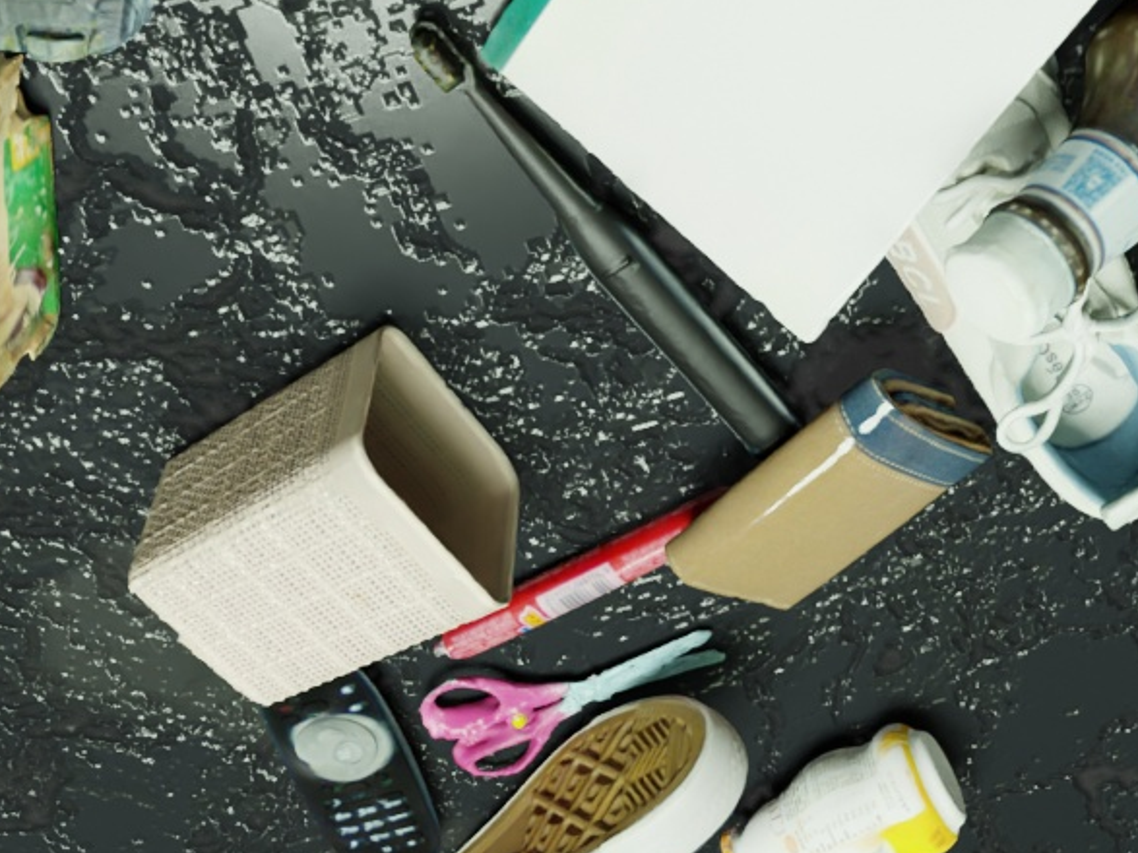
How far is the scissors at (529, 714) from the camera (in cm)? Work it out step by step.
Edge pixels: (420, 720), (722, 660)
Actual size across the view ~ 13.6 cm
Size in the image = sqrt((722 - 420)**2 + (720 - 660)**2) = 308 px
Focal length ~ 1780 px
Depth = focal length * actual size / size in the image = 1780 * 13.6 / 308 = 78.6 cm
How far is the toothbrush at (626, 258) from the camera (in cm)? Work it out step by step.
Edge pixels: (412, 22), (781, 442)
Actual size across the view ~ 20.2 cm
Size in the image = sqrt((781 - 412)**2 + (442 - 22)**2) = 559 px
Depth = focal length * actual size / size in the image = 1780 * 20.2 / 559 = 64.3 cm
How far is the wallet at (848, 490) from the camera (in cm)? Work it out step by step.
Edge pixels: (703, 592), (954, 399)
Actual size across the view ~ 12.5 cm
Size in the image = sqrt((954 - 703)**2 + (592 - 399)**2) = 317 px
Depth = focal length * actual size / size in the image = 1780 * 12.5 / 317 = 70.2 cm
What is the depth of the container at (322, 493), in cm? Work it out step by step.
Edge pixels: (179, 640), (496, 441)
Actual size across the view ~ 14.0 cm
Size in the image = sqrt((496 - 179)**2 + (640 - 441)**2) = 374 px
Depth = focal length * actual size / size in the image = 1780 * 14.0 / 374 = 66.6 cm
